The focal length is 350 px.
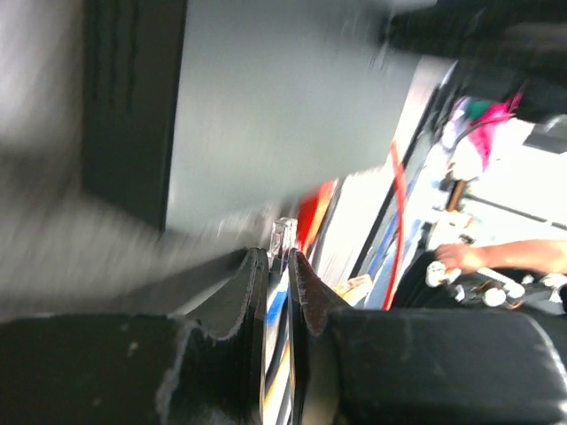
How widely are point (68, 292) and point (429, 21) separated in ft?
0.414

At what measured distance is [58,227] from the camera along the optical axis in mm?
72

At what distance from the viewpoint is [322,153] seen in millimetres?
111

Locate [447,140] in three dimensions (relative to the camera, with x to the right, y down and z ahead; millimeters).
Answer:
(248, -113, 525)

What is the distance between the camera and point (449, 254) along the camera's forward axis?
0.905 m

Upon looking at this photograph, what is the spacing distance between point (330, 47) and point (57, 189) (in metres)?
0.071

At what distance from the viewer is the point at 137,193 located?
0.063 m

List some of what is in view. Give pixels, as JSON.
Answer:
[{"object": "clear plug", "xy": [282, 232]}]

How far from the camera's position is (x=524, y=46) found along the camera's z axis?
9.5 centimetres

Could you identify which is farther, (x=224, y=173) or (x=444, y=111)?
(x=444, y=111)

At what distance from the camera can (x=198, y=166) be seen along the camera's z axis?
0.210 ft

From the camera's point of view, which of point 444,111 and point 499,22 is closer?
point 499,22

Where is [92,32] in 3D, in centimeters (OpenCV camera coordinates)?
(-3.3, -3.2, 6.0)

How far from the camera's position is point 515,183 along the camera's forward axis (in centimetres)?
376.3

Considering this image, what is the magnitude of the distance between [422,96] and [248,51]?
322mm

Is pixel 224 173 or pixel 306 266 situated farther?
pixel 306 266

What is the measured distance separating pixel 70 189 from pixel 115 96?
0.024 meters

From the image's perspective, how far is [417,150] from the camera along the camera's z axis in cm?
41.7
